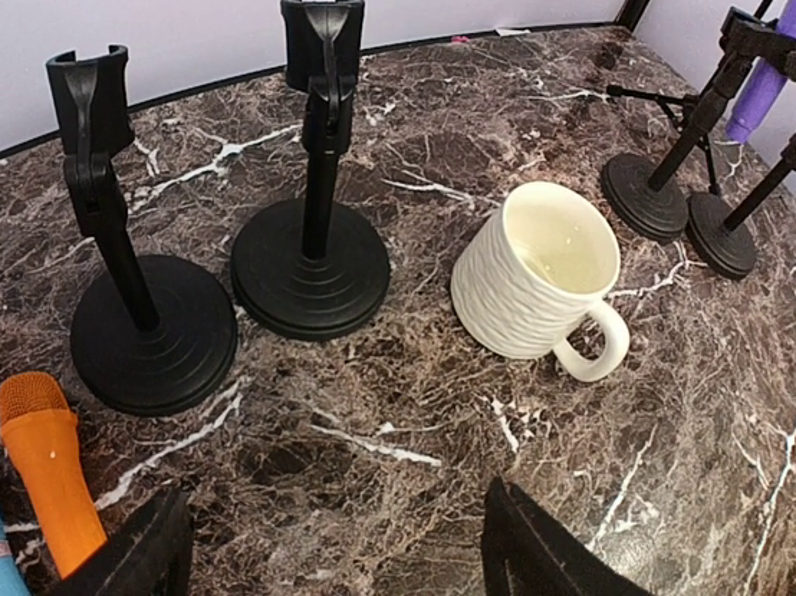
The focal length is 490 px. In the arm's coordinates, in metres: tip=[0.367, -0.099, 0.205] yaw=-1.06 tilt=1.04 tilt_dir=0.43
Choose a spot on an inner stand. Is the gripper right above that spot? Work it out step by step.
Inner stand: at (308, 266)
Going straight down, the gripper lands at: (292, 543)
Error right in the image ≈ 0.006 m
Error up in the image ≈ 0.174 m
Image right, in the arm's axes = (cos(yaw), sin(yaw)) = (cos(-1.06), sin(-1.06)) = (0.489, -0.872)
Image up, in the arm's axes = (-sin(yaw), cos(yaw)) = (0.872, 0.489)
Move = error right × image right + error up × image up = 0.006 × (0.489, -0.872) + 0.174 × (0.872, 0.489) = (0.155, 0.080) m
Target = tip + move = (0.367, -0.099) + (0.155, 0.080) = (0.522, -0.019) m
Length of the move = √(0.155² + 0.080²) = 0.174 m
Lined up (within 0.02 m)? 0.174 ≥ 0.02, so no
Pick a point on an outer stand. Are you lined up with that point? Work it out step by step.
Outer stand: at (151, 329)
Going straight down, the gripper lands at: (292, 543)
Error right in the image ≈ -0.090 m
Error up in the image ≈ 0.120 m
Image right, in the arm's axes = (cos(yaw), sin(yaw)) = (cos(-1.06), sin(-1.06)) = (0.489, -0.872)
Image up, in the arm's axes = (-sin(yaw), cos(yaw)) = (0.872, 0.489)
Move = error right × image right + error up × image up = -0.090 × (0.489, -0.872) + 0.120 × (0.872, 0.489) = (0.061, 0.137) m
Target = tip + move = (0.367, -0.099) + (0.061, 0.137) = (0.428, 0.038) m
Length of the move = √(0.061² + 0.137²) = 0.150 m
Lined up (within 0.02 m)? 0.150 ≥ 0.02, so no
